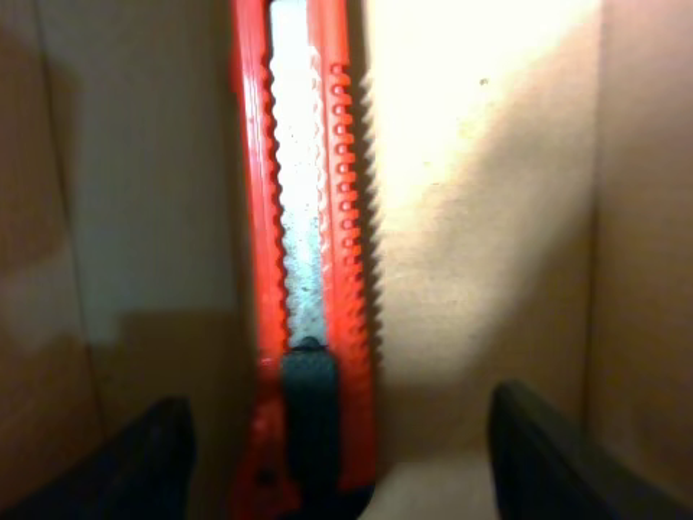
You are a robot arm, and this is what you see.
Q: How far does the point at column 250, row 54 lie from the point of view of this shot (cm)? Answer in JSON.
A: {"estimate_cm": 9.6}
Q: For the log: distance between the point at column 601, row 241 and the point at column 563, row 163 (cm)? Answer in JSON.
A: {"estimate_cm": 2.2}
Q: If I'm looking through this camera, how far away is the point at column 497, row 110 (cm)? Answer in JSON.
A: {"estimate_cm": 11.4}
